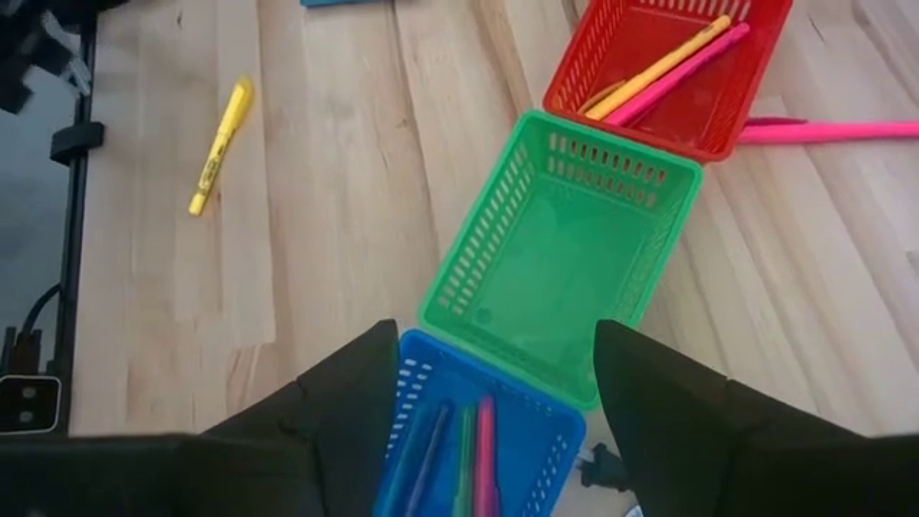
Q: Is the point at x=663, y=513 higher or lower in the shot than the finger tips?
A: Lower
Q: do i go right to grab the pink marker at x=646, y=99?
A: Yep
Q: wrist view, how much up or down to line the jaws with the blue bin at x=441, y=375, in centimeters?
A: down 12.9
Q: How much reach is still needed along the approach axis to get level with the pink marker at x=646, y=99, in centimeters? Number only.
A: 25.1
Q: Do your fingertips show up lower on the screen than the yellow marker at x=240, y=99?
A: Yep
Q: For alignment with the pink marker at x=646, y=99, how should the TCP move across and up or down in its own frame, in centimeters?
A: right 12.5, up 4.8
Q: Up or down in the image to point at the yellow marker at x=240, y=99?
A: up
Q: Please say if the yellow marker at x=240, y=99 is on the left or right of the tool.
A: left
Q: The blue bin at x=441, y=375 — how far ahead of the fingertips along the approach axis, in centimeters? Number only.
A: 17.4
